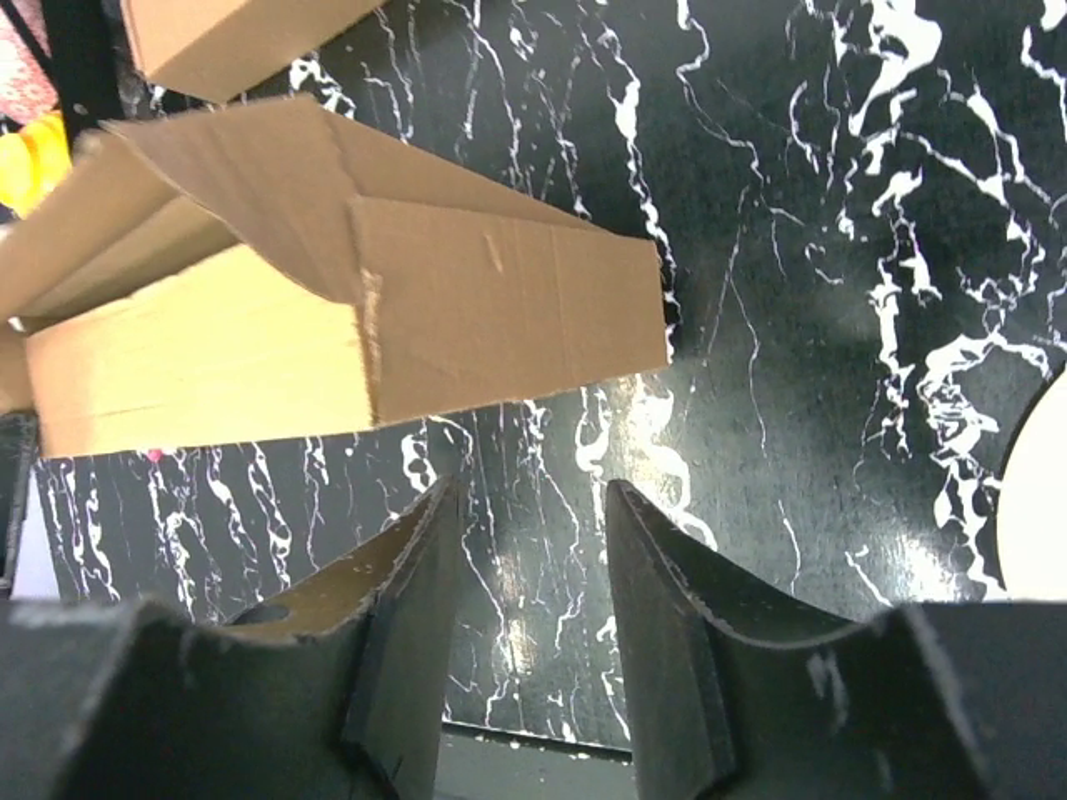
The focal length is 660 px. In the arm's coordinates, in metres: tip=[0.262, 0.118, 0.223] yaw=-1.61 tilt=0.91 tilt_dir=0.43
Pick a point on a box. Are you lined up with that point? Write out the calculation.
Box: pixel (297, 240)
Where the gripper would land if it went straight down: (745, 413)
Gap right in the image ≈ -0.054 m
Gap up in the image ≈ 0.059 m
Image right, in the arm's axes = (cos(yaw), sin(yaw)) = (cos(-1.61), sin(-1.61)) = (-0.039, -0.999)
Image up, in the arm's axes = (-sin(yaw), cos(yaw)) = (0.999, -0.039)
Move = gap right × image right + gap up × image up = -0.054 × (-0.039, -0.999) + 0.059 × (0.999, -0.039) = (0.061, 0.052) m
Goal = tip + move = (0.262, 0.118) + (0.061, 0.052) = (0.323, 0.170) m
Distance to move = √(0.061² + 0.052²) = 0.080 m
Lined up (within 0.02 m)? 0.080 ≥ 0.02, so no
